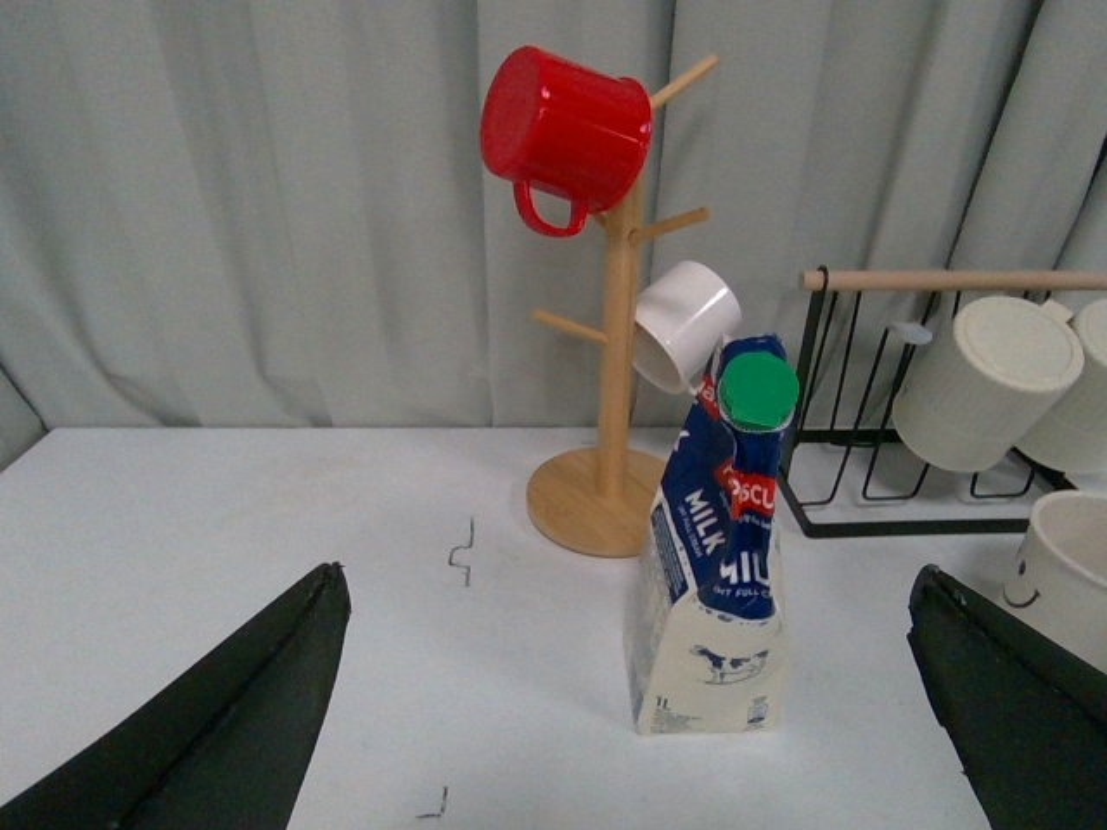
The real-world width of the cup at x=566, y=130 is close to 8.9 centimetres.
Seen from the camera, of the green cap and the small white mug at x=1005, y=362 the further one is the small white mug.
The distance separating the cup at x=566, y=130 and the small white mug at x=1005, y=362 is roughly 29.1 centimetres.
To grasp the green cap, the gripper must open about 3.0 centimetres.
To fit around the small white mug at x=1005, y=362, the fingers should spread 7.8 centimetres.
